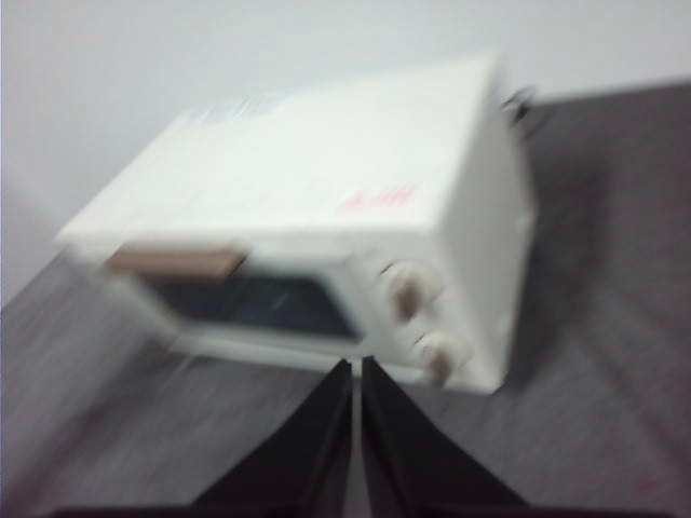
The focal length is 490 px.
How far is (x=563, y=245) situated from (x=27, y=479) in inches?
24.07

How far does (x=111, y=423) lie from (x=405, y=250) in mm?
432

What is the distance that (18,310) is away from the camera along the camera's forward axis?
0.808m

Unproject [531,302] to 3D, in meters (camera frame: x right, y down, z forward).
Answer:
(0.163, 0.042, 0.448)

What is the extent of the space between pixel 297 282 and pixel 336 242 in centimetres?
7.1

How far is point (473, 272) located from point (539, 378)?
0.143m

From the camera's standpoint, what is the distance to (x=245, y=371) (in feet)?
1.697

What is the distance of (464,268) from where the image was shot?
0.961ft

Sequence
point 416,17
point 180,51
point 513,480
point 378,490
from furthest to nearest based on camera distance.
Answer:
point 180,51 → point 416,17 → point 513,480 → point 378,490

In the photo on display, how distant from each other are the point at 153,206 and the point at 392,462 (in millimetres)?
376

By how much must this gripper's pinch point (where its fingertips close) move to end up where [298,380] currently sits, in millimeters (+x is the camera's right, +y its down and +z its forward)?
(-56, 92, 359)

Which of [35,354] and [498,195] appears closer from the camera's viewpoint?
[498,195]

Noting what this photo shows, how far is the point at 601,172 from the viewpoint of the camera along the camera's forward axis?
21.07 inches

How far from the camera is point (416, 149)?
1.038ft

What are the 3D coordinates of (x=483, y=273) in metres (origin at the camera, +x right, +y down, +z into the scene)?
(0.087, 0.011, 0.327)

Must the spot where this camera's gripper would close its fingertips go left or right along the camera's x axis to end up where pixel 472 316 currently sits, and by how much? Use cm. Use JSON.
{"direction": "right", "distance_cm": 7.4}

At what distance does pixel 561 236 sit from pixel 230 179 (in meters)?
0.326

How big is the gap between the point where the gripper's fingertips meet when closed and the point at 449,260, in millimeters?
163

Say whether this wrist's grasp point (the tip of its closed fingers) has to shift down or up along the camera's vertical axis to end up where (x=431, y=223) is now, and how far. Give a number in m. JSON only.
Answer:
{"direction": "up", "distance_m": 0.048}

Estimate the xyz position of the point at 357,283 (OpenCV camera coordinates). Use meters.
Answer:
(0.002, 0.017, 0.326)

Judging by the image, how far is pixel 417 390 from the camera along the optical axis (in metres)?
0.425

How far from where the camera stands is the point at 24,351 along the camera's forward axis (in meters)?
0.708

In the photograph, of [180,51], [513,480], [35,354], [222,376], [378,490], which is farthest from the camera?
[180,51]

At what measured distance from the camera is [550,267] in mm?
468

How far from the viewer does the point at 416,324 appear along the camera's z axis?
33.2 centimetres

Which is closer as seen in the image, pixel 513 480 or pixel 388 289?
pixel 388 289

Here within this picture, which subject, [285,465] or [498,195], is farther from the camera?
[498,195]
